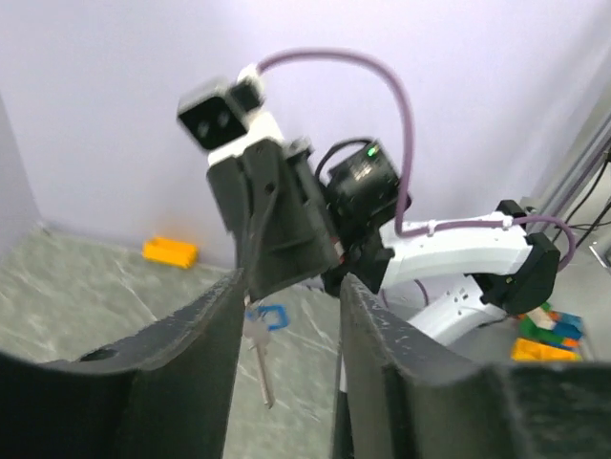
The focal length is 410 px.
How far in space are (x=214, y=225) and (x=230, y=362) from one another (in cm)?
79.5

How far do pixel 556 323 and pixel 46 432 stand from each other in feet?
3.406

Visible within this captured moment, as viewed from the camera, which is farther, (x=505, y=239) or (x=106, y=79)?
(x=106, y=79)

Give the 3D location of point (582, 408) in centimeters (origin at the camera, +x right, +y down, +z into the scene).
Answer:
(2.2, 1.4, 3.1)

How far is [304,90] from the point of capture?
0.680m

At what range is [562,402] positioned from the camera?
3.2 cm

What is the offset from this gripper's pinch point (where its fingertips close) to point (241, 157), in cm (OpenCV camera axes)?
(-4.0, -6.9, 14.0)

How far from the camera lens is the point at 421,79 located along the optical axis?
662mm

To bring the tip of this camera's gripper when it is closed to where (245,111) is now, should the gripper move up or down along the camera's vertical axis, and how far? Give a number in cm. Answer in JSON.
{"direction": "up", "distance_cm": 10.5}

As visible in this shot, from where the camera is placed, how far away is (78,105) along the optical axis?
29.35 inches

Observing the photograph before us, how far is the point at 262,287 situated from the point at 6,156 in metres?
0.815

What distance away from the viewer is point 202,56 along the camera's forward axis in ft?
2.181

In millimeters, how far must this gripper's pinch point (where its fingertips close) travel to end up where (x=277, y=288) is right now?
82

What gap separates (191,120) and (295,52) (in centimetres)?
39.0

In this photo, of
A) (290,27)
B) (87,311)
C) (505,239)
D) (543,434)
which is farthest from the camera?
(87,311)

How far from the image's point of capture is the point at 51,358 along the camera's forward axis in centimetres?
69.9

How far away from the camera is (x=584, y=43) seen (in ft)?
2.021

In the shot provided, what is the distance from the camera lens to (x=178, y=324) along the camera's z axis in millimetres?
94

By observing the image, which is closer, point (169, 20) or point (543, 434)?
point (543, 434)

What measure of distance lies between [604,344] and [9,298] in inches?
61.52

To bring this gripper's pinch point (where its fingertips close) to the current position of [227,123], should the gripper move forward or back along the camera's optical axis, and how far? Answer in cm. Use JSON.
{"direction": "forward", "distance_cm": 15.6}

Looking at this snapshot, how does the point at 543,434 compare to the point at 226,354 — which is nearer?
the point at 543,434

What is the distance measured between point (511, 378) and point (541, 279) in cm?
51.4

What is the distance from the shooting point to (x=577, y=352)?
89.3 centimetres

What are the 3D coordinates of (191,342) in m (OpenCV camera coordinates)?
(-0.023, 0.023, 0.084)

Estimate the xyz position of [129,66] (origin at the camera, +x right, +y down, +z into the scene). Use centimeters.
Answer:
(-29.5, -27.2, 68.9)

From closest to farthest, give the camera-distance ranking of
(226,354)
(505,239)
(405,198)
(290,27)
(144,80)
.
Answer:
(226,354) → (405,198) → (505,239) → (290,27) → (144,80)
